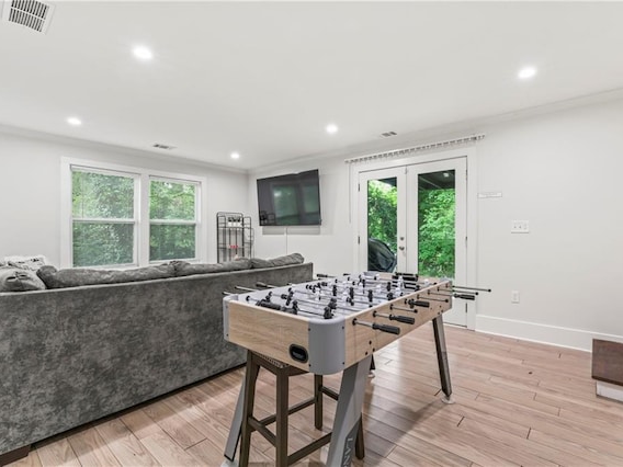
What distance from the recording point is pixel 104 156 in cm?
469

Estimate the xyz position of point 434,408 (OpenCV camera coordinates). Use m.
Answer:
(0.81, 1.14, 2.00)

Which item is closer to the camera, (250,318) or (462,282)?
(250,318)

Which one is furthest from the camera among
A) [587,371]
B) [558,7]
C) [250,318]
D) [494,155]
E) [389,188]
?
[389,188]

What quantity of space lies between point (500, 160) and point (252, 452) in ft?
11.7

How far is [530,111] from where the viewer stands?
314 cm

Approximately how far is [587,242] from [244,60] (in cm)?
348

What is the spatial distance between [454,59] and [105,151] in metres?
4.73

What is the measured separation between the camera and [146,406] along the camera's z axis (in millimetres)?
2126

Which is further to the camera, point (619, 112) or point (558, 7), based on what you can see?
point (619, 112)

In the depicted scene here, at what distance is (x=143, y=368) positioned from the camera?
6.79 ft

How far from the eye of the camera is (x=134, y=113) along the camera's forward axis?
3.42 metres

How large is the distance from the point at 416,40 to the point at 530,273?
262cm

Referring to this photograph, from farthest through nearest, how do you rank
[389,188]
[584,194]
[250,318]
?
[389,188]
[584,194]
[250,318]

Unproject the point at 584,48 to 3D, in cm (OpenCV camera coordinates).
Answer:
(192, -130, 209)

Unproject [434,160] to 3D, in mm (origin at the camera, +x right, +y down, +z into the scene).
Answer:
(1568, -922, 3861)

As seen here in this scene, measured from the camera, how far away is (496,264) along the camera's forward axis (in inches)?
134

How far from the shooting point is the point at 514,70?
94.5 inches

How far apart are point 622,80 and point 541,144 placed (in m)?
0.76

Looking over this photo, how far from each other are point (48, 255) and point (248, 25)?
4.05 meters

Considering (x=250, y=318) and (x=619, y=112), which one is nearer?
(x=250, y=318)

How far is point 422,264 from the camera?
3961 millimetres

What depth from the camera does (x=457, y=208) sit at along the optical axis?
3.70 metres
